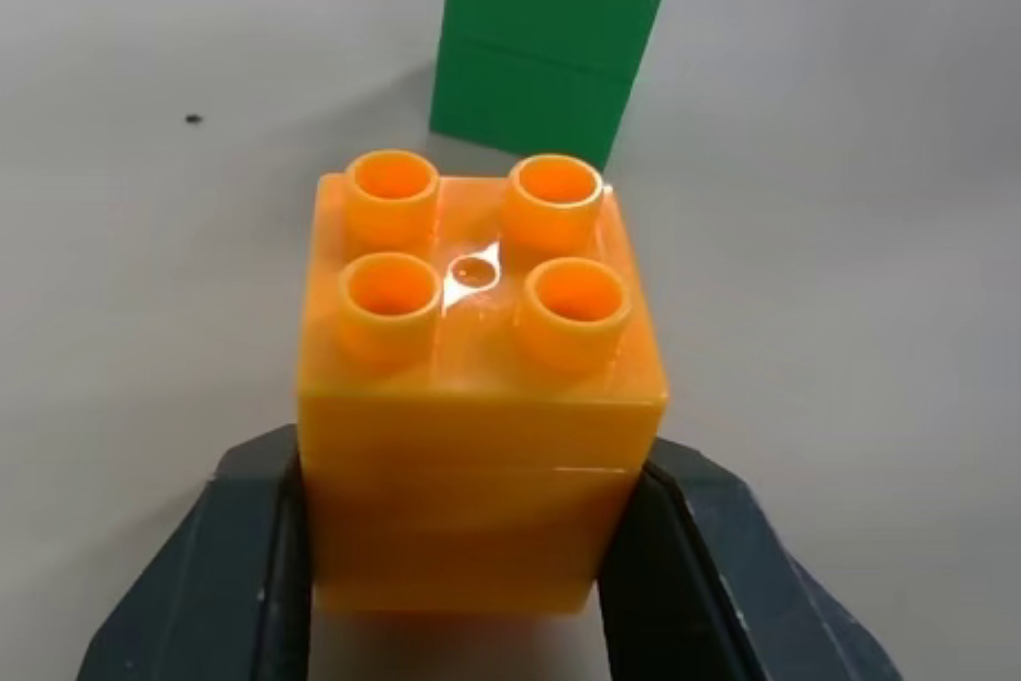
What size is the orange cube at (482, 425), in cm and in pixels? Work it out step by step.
True size ≈ 4.7 cm
Edges: (482, 178), (482, 611)
Size in pixels = 611 − 178 = 433 px
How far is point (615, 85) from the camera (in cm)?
14.1
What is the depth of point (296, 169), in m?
0.152
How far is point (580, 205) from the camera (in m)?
0.084
